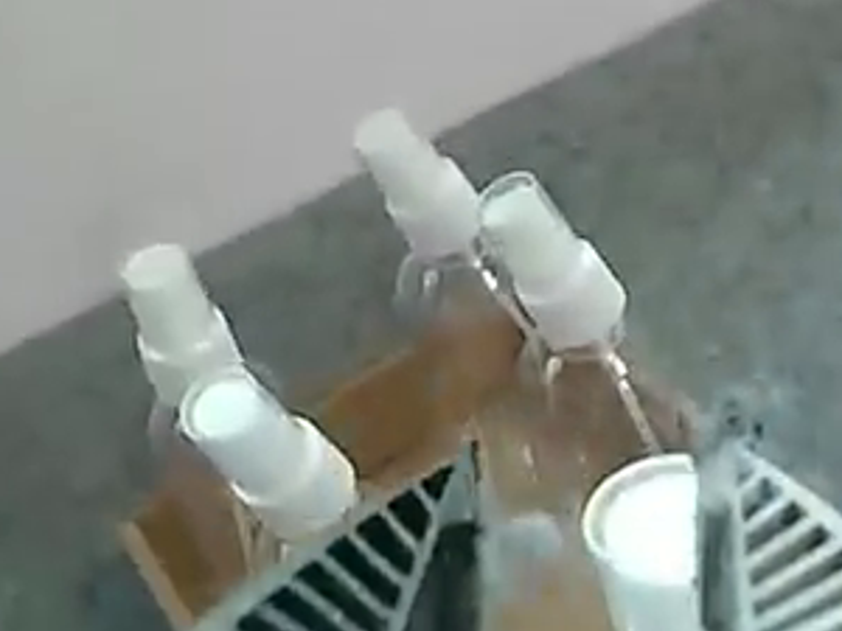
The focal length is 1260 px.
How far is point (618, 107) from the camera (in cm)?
54.5
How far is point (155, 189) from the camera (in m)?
0.487
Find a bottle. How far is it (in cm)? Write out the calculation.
Position in the image: (290, 478)
Edges: (230, 481), (310, 421)
Apparent size = √((310 − 230)² + (481 − 421)²) = 100 px
Real size ≈ 2.1 cm
Depth = focal length × real size ÷ apparent size = 1260 × 2.1 ÷ 100 = 26.5 cm
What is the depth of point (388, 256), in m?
0.495
